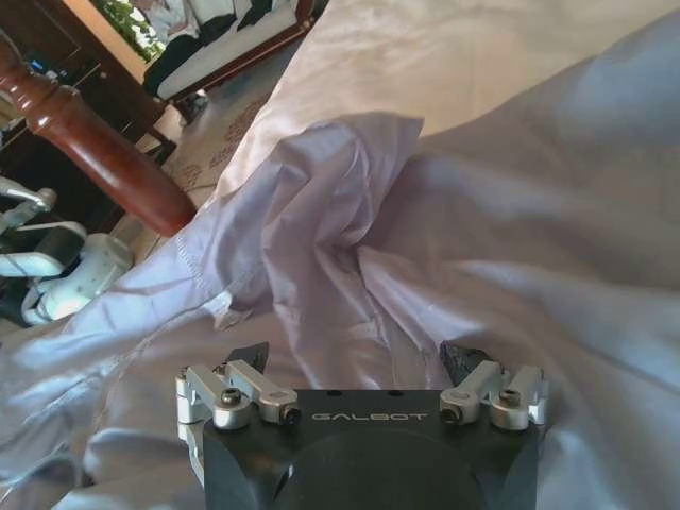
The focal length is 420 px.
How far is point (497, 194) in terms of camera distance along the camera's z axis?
0.264 meters

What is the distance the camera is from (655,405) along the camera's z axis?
15.3 cm

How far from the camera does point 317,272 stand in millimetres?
264

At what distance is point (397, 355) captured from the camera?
219mm

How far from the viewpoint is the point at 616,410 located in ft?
0.520

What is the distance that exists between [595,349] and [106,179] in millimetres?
742

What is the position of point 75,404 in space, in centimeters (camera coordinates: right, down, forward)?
(-23.7, 13.4, 37.6)

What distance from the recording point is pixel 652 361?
0.158 m

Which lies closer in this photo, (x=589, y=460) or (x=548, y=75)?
(x=589, y=460)

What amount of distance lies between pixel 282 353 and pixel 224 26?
3914 millimetres

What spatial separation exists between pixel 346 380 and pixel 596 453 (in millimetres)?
113

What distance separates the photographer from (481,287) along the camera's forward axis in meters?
0.216

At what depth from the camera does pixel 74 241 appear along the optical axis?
2035mm

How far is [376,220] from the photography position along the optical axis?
0.315 meters

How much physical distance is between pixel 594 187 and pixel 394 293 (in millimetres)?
143

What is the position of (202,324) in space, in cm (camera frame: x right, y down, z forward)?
(-10.7, 5.4, 33.5)

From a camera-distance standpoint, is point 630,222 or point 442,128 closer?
point 630,222

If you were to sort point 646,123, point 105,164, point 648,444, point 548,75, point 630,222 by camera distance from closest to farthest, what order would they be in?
point 648,444 → point 630,222 → point 646,123 → point 548,75 → point 105,164

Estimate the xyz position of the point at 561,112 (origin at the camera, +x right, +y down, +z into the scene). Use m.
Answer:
(0.155, -0.100, 0.283)

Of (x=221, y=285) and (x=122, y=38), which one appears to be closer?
(x=221, y=285)

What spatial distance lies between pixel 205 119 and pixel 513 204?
371.6 centimetres

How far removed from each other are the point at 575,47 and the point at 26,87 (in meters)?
0.715

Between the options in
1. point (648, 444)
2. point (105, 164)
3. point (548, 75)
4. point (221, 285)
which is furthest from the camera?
point (105, 164)
